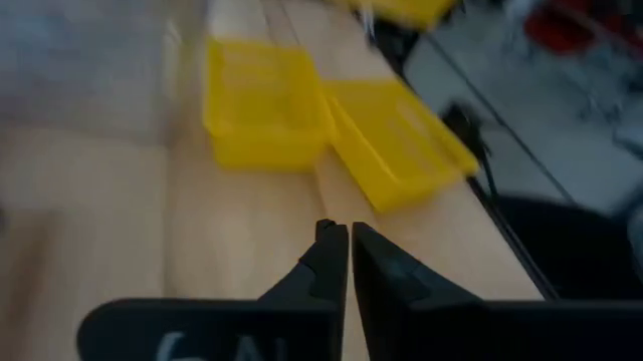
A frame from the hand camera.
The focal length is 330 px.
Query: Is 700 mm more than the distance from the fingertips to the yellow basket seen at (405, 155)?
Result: yes
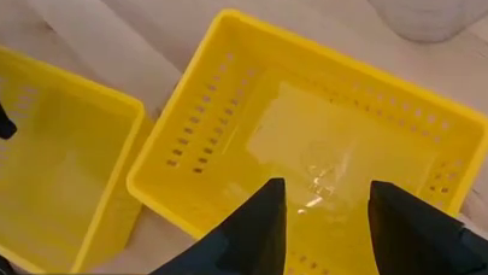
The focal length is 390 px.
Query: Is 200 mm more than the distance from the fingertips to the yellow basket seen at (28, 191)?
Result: no
